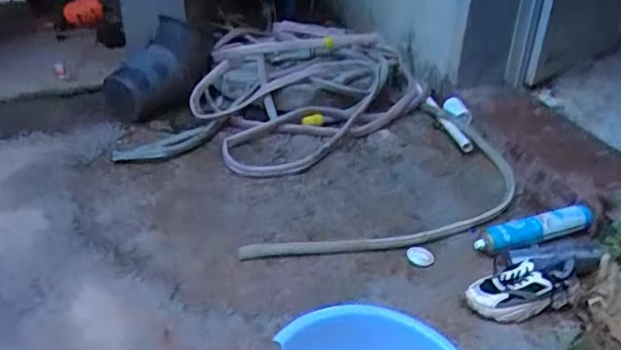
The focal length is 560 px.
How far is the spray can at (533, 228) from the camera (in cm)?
129.2
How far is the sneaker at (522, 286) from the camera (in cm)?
112.7
